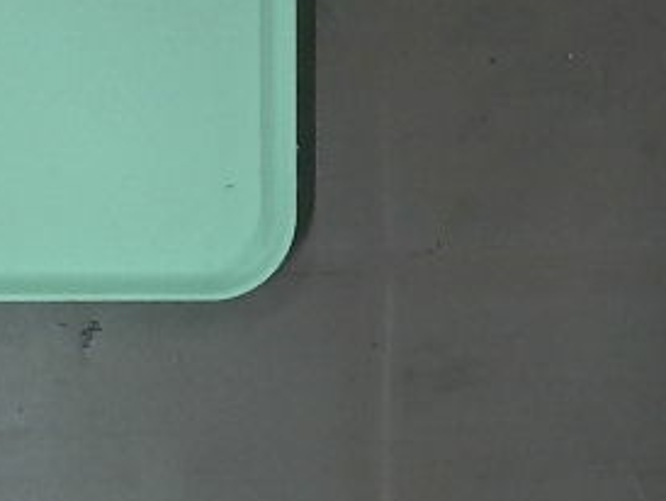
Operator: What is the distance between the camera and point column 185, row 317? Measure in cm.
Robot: 45.5 cm
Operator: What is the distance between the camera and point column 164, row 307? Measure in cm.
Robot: 45.5 cm
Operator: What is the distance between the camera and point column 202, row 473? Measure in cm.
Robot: 46.1 cm
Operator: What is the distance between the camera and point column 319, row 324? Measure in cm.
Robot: 45.6 cm
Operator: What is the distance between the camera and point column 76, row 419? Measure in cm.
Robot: 45.8 cm
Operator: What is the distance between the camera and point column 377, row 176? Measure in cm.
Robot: 45.2 cm
